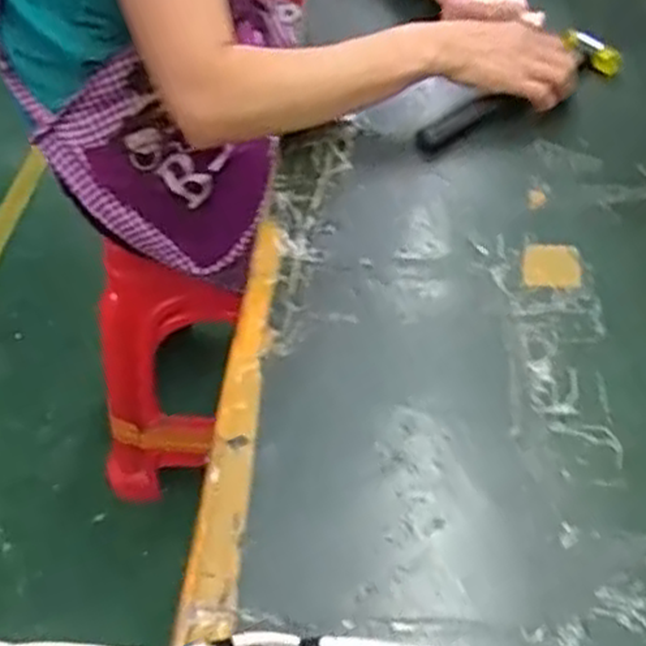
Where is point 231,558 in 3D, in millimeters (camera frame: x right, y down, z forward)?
(-51, 132, 480)

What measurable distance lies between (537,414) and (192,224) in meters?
0.469

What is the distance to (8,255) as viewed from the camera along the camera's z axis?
63.76 inches

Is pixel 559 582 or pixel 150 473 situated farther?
pixel 150 473

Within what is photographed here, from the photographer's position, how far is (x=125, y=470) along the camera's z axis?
4.044 feet

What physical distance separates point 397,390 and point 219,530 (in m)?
0.145

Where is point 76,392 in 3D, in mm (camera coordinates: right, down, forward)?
(-430, 121, 1505)

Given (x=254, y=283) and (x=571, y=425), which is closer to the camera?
(x=571, y=425)

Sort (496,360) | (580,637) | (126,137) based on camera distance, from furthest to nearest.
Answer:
(126,137) > (496,360) > (580,637)

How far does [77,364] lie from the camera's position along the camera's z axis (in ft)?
4.998

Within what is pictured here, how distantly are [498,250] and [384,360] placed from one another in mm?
137

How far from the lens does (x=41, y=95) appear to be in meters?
0.828

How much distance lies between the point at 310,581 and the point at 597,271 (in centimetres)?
31.1

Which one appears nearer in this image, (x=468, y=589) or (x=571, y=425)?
(x=468, y=589)

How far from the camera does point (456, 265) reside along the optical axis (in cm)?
61.9

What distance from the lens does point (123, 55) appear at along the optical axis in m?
0.781

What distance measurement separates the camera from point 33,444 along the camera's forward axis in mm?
1359

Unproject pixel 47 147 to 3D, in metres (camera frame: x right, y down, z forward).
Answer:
(-0.273, -0.175, 0.847)

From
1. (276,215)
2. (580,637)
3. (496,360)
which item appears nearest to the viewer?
(580,637)

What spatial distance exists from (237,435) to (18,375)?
1.110 meters

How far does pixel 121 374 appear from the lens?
3.623ft

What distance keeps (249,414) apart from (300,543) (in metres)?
0.092

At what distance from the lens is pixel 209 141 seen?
27.31 inches
